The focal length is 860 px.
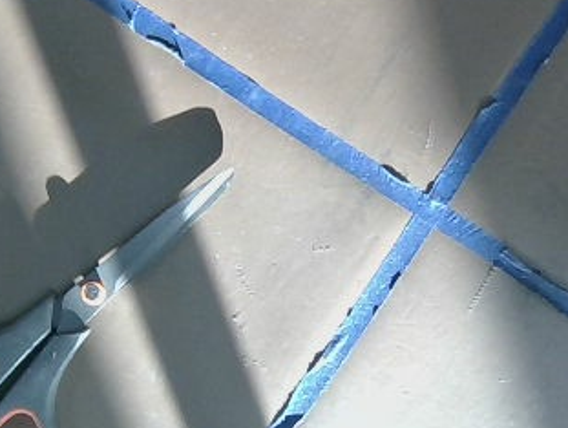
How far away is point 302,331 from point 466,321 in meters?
0.072

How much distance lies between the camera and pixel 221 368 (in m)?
0.374

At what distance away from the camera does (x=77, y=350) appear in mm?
374

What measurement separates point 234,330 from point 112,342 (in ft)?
0.178

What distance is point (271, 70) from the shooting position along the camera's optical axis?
354 mm

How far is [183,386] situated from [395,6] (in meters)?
0.185

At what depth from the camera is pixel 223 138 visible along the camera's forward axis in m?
0.359

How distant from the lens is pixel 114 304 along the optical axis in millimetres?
370

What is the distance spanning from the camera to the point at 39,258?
368 mm

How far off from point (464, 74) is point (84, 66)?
0.155 metres

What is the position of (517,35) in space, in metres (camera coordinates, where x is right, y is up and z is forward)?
(0.094, 0.072, 0.351)

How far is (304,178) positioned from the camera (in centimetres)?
36.1

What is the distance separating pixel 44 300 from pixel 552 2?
24.3 cm

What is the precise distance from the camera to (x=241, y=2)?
35.1 cm

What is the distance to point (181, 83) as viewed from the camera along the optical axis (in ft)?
1.167

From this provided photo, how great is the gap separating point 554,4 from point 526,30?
14mm

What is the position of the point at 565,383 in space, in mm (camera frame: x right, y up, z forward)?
(125, -75, 374)

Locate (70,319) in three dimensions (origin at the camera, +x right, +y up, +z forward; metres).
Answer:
(-0.092, -0.045, 0.365)
